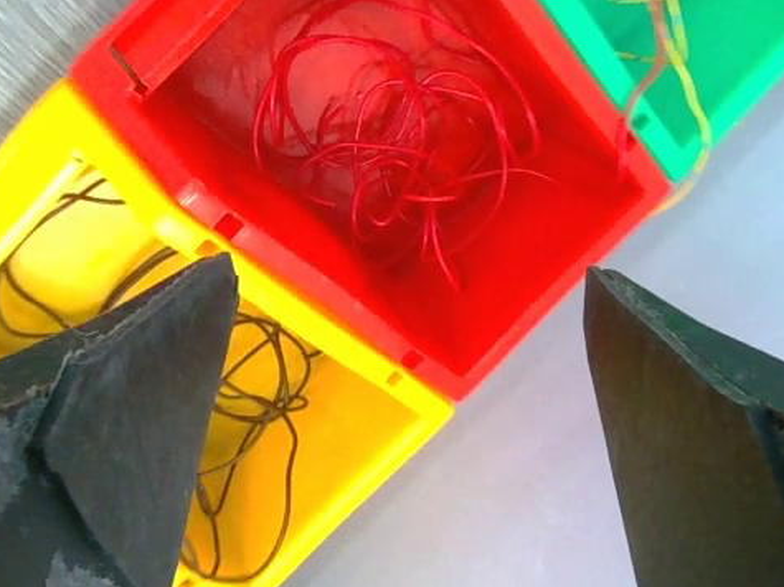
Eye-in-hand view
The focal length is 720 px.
If the two vertical halves of the frame changed places, would the part of the yellow bin at x=58, y=233 be found to the left of the centre line? Return JSON. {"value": "no"}
Does dragging the yellow bin at x=58, y=233 leftward take it away from the middle of the image? Return JSON. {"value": "yes"}
